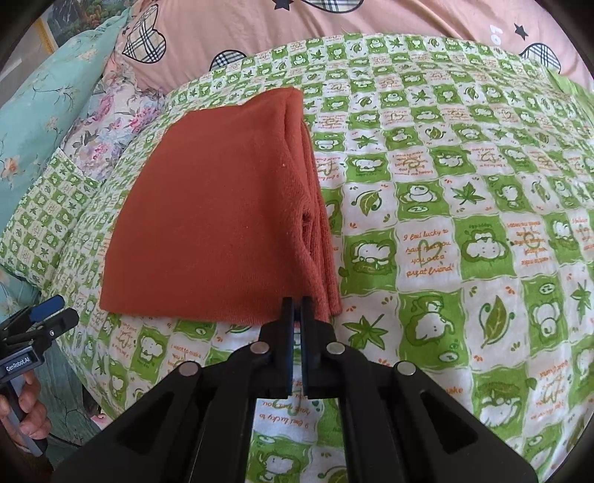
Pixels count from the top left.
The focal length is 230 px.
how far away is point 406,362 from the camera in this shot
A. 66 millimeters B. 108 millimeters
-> A.
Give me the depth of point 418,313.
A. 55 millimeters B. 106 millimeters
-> B.
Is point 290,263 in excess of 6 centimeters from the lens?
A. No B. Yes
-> B.
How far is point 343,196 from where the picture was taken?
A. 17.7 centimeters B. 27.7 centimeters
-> A.
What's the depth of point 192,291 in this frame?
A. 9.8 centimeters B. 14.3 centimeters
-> B.
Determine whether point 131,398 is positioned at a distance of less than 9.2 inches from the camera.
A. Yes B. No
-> A.
